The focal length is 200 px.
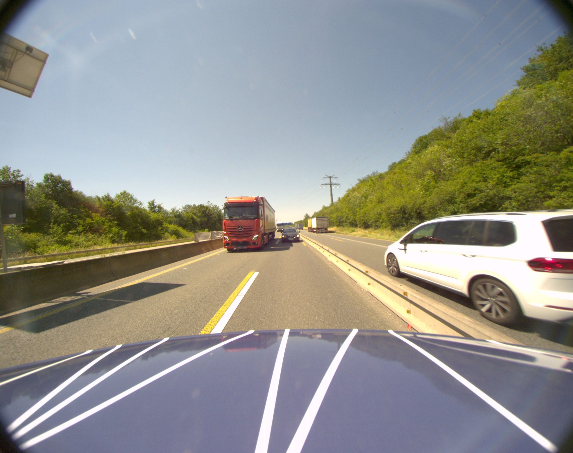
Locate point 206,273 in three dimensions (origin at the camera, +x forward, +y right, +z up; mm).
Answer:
(7687, -3110, -1710)

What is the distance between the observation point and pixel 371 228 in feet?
103

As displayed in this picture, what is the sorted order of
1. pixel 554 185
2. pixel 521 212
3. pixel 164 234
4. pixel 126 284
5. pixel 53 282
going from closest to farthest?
pixel 53 282
pixel 126 284
pixel 554 185
pixel 521 212
pixel 164 234

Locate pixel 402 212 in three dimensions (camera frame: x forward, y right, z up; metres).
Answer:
(21.89, 12.46, 1.77)

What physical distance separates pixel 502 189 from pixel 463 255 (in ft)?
46.8

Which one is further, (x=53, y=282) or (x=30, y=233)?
(x=30, y=233)

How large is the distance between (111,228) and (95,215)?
300cm

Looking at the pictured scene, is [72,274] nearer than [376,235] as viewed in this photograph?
Yes

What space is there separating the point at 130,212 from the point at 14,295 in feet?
144

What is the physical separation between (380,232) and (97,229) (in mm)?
42503

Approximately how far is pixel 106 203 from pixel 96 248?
14610 mm

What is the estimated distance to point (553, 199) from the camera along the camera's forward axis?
1050 centimetres

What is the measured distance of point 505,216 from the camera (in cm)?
1205

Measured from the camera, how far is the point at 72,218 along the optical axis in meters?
30.1

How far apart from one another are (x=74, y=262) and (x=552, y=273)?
28546mm

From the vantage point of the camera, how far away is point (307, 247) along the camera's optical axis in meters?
15.5

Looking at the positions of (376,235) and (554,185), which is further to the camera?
(376,235)

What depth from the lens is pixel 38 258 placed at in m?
19.2

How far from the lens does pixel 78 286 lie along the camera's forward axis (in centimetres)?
571

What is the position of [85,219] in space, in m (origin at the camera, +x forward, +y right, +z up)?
(31.09, -31.28, 1.44)

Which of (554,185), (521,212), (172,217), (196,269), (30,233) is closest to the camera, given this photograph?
(196,269)

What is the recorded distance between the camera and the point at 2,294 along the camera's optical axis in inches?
167

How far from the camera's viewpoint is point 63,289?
534cm
